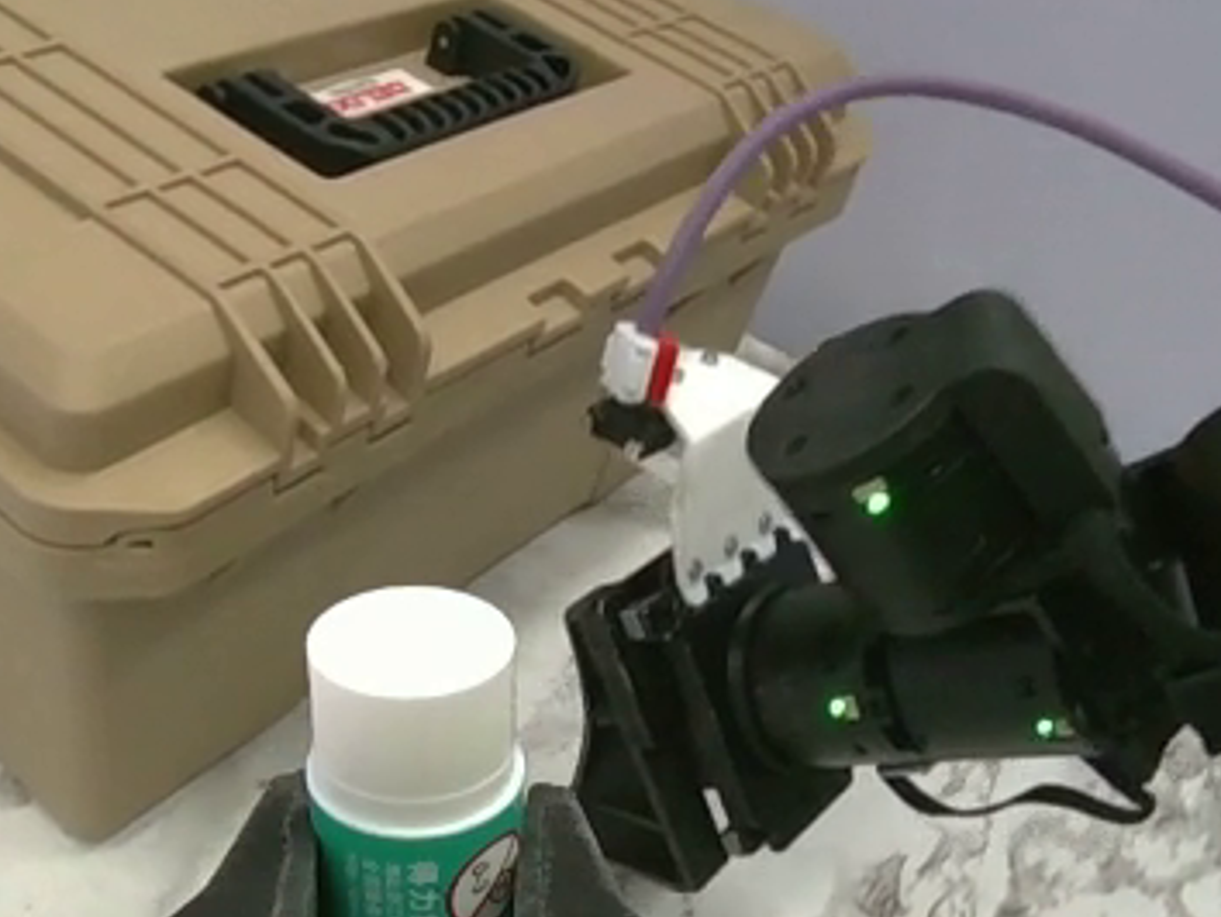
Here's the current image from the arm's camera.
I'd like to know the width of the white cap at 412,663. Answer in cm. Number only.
1.7
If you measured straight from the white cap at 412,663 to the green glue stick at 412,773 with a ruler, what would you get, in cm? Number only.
0.9
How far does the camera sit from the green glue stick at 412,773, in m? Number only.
0.113
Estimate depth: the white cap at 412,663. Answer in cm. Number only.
11.2
